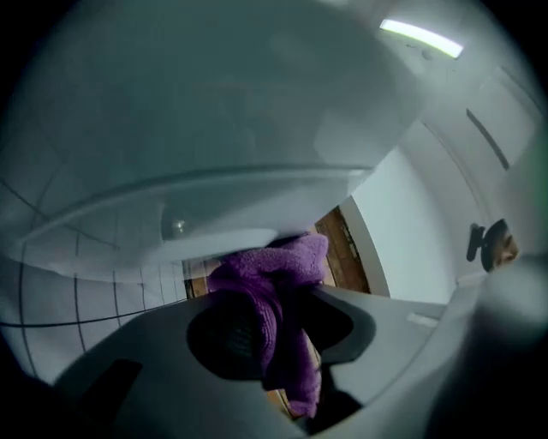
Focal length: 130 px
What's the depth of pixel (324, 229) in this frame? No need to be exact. 58 cm.
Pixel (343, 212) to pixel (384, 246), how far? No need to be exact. 23 cm.
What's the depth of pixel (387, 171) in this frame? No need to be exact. 73 cm.
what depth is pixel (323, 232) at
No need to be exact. 57 cm.
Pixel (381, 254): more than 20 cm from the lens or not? Yep.
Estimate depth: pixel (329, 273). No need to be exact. 49 cm.
